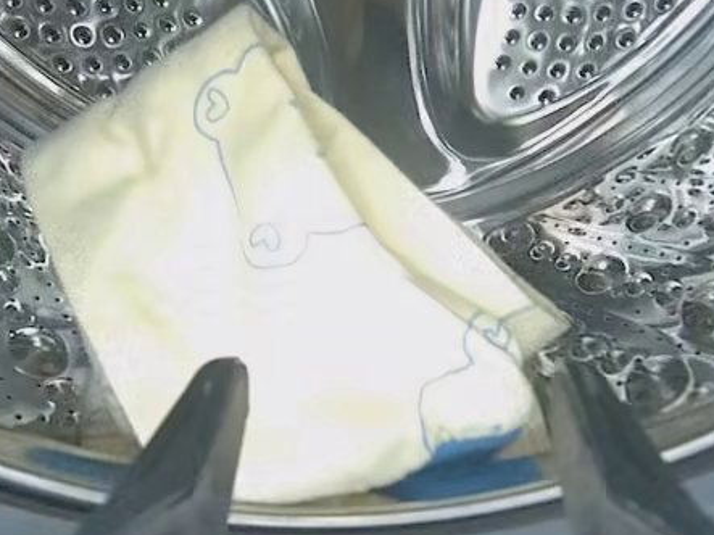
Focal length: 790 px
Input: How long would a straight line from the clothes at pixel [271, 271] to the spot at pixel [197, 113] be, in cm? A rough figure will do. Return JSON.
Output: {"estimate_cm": 6}
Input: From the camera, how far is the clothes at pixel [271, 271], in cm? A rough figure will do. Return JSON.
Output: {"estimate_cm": 22}
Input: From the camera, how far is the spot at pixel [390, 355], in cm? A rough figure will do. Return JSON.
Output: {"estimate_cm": 21}
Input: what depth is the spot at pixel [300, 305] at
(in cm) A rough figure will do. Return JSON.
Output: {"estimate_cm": 22}
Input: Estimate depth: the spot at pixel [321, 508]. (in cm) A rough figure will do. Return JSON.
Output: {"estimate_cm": 21}
